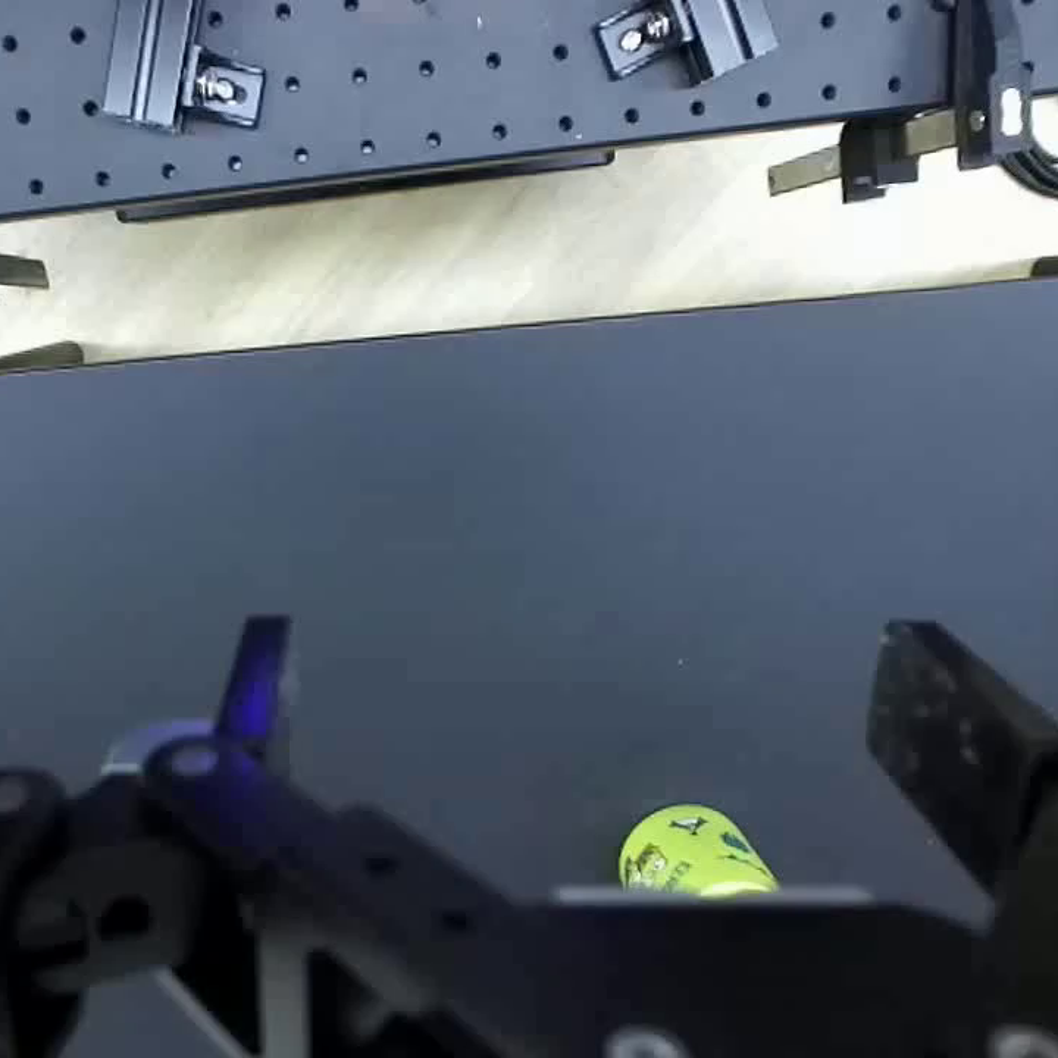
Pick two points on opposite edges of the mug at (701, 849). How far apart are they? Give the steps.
Actual size ≈ 8.4 cm
Edge pixels: (624, 842), (760, 856)
Size in pixels = √((760 − 624)² + (856 − 842)²) = 137 px
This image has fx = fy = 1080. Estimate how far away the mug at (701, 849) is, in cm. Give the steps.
Depth = focal length × actual size / size in pixels = 1080 × 8.4 / 137 = 66.2 cm
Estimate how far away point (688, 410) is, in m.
0.638
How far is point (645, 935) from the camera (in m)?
0.092
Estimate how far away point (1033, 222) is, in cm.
136.1
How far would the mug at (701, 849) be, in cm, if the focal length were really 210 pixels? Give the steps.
Depth = focal length × actual size / size in pixels = 210 × 8.4 / 137 = 12.9 cm
